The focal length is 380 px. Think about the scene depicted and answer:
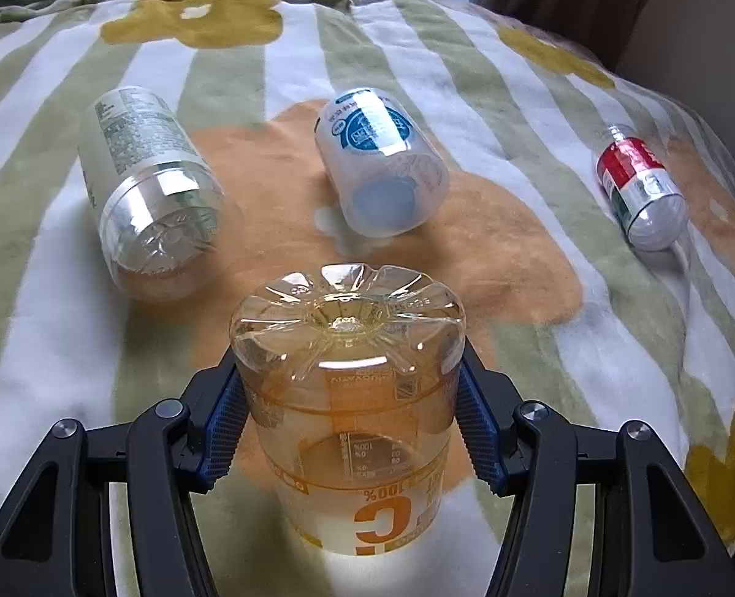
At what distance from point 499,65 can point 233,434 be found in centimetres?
53.8

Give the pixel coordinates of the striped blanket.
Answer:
(16,296)

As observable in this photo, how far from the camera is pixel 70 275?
16.0cm

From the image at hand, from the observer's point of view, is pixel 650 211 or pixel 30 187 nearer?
pixel 30 187

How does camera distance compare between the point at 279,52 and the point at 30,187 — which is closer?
the point at 30,187

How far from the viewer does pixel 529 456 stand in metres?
0.07

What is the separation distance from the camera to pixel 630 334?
0.22 metres

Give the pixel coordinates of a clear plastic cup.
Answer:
[346, 418]

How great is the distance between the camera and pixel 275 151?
0.24 m

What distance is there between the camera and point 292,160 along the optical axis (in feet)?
0.79

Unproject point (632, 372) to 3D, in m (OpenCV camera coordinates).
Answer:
(0.176, 0.056, 0.204)

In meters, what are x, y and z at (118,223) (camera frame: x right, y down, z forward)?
(-0.099, -0.027, 0.125)

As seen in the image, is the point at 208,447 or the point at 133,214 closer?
the point at 208,447

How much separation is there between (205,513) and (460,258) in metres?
0.20

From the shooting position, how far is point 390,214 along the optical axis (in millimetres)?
194

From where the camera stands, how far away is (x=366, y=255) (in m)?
0.21

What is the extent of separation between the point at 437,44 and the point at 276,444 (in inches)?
20.70

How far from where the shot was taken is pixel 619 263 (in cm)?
26.7

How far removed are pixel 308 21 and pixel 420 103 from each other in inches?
8.08
